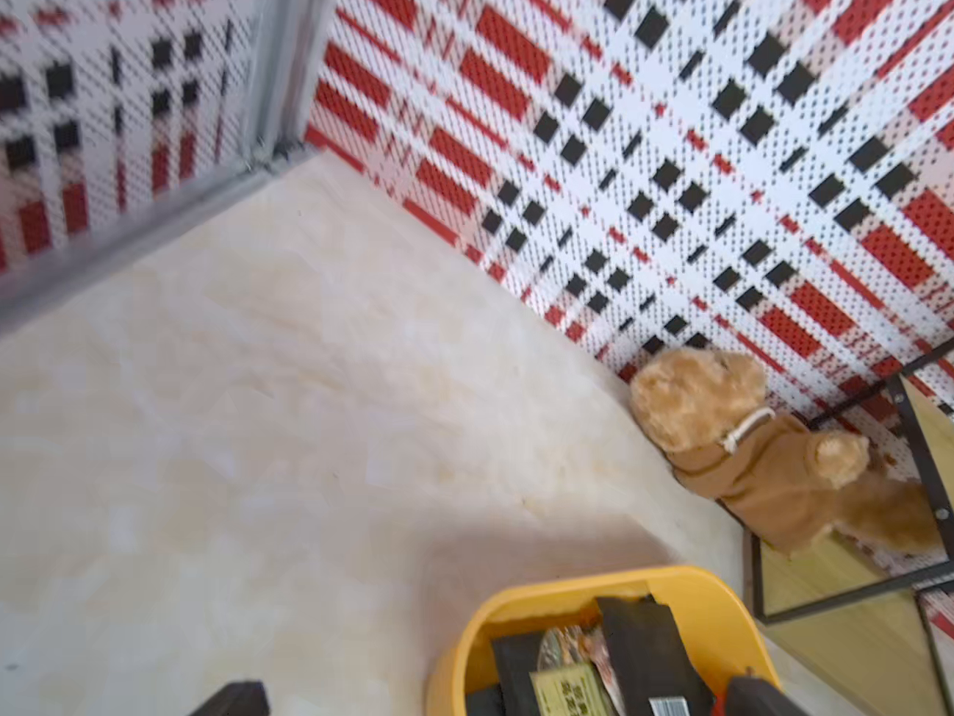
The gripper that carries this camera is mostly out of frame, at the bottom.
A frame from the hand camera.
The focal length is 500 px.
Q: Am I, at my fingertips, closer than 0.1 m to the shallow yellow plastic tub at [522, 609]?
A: no
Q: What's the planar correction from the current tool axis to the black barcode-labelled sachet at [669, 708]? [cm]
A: right by 11 cm, down by 19 cm
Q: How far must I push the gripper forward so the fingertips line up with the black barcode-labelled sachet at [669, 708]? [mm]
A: roughly 133 mm
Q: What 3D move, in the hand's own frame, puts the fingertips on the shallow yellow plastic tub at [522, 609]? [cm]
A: right by 2 cm, down by 13 cm, forward by 15 cm
